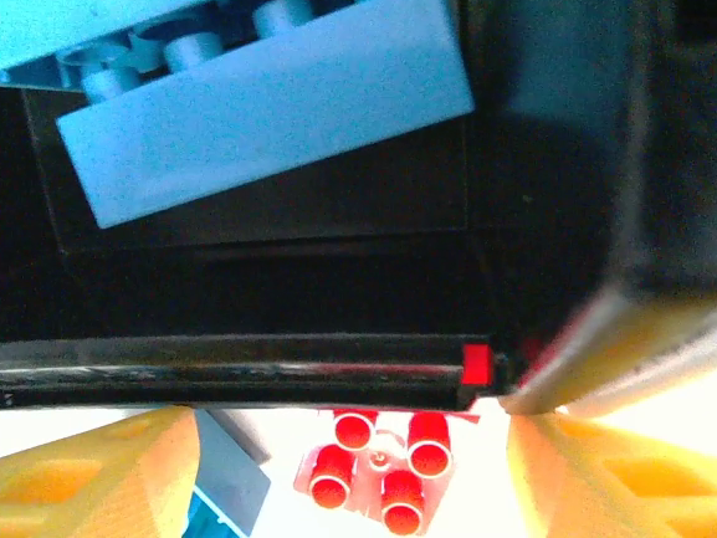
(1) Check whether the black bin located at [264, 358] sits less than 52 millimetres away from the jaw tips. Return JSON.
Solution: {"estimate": true}
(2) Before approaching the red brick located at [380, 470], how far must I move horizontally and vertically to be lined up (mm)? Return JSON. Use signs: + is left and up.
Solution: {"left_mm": -6, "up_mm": -18}
